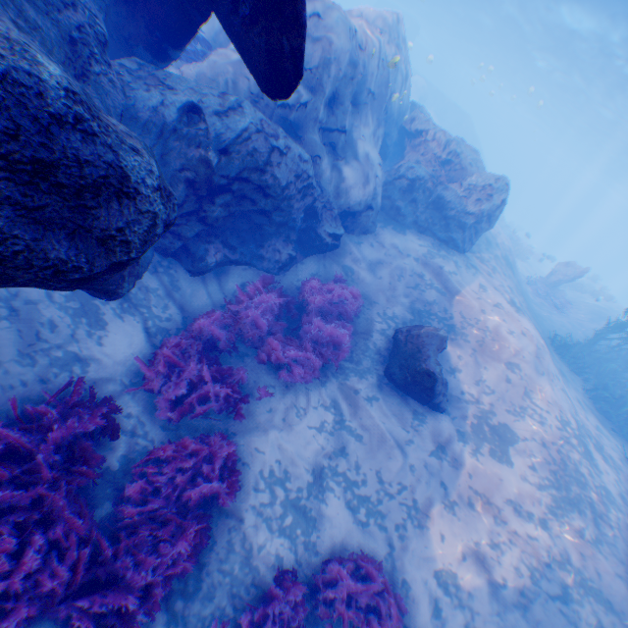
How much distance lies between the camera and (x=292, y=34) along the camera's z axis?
3.28 metres

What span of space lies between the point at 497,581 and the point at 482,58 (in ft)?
194

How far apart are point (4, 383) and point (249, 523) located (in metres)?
4.13

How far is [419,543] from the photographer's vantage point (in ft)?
19.6

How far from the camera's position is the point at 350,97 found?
9172 millimetres

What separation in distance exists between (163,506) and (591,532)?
8.70m

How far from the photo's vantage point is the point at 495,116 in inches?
3105

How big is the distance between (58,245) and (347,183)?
8181mm

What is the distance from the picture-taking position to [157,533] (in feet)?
13.7

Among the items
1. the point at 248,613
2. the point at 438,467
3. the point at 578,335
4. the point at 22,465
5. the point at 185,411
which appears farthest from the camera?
the point at 578,335

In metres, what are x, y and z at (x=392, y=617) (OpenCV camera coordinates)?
(1.26, 4.84, 5.00)

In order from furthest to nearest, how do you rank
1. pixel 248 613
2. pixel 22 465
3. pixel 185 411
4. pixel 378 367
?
pixel 378 367 > pixel 185 411 > pixel 248 613 > pixel 22 465

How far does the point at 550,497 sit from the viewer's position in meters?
7.00

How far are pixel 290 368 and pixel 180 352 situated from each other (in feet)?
7.72

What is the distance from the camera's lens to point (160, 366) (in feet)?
18.6

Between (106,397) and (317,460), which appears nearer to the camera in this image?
(106,397)

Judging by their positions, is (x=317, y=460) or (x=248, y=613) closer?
(x=248, y=613)

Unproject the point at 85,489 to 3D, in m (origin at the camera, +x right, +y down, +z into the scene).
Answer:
(-3.05, 2.34, 4.20)

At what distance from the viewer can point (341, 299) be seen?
8742mm

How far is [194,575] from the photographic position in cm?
449

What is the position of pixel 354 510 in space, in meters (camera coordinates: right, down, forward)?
(0.78, 3.79, 6.05)

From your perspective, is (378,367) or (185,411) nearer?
(185,411)

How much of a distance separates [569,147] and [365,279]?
63396 millimetres
